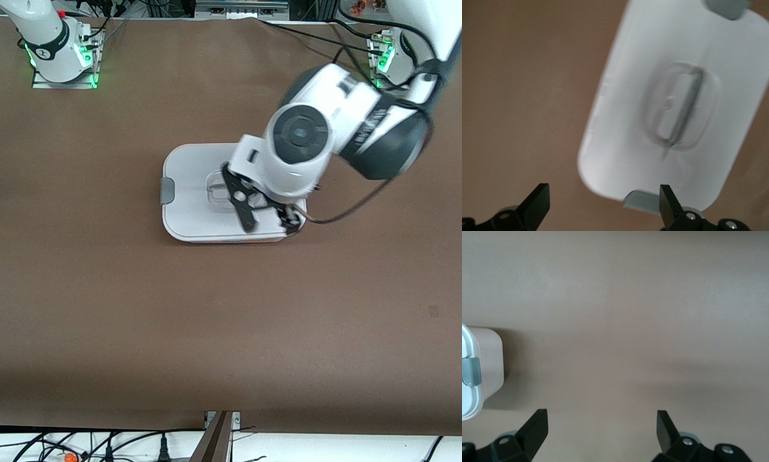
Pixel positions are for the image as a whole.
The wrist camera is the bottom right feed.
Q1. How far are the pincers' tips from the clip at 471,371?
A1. Distance is 39.9 cm.

